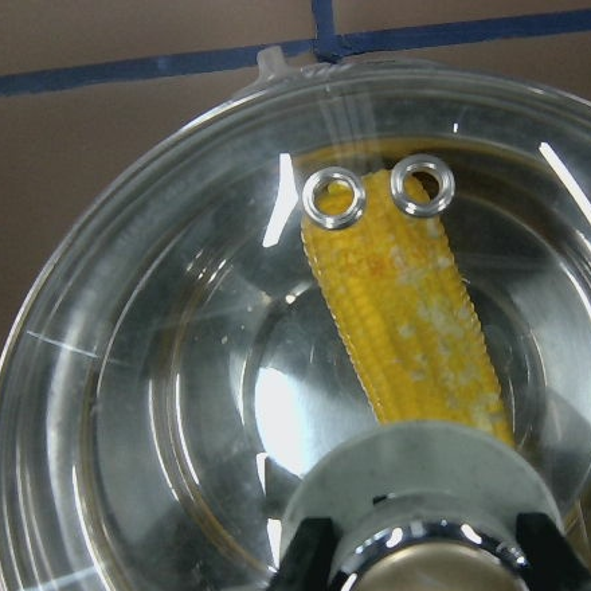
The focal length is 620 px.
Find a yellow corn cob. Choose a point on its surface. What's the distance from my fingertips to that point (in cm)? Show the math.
Where the fingertips would meet: pixel (422, 547), depth ≈ 16.0 cm
Yellow corn cob: pixel (387, 274), depth ≈ 22.0 cm
Forward = object depth - fingertip depth = 22.0 - 16.0 = 6.0 cm
Right of the fingertips ≈ -0.8 cm
Down from the fingertips ≈ -7.4 cm
Distance = sqrt(forward^2 + right^2 + down^2) = sqrt(6.0^2 + (-0.8)^2 + (-7.4)^2) = 9.6 cm
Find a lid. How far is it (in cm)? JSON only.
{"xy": [177, 382], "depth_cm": 25.2}
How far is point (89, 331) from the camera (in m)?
0.195
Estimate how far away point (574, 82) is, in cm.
30.0
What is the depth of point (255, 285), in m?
0.256
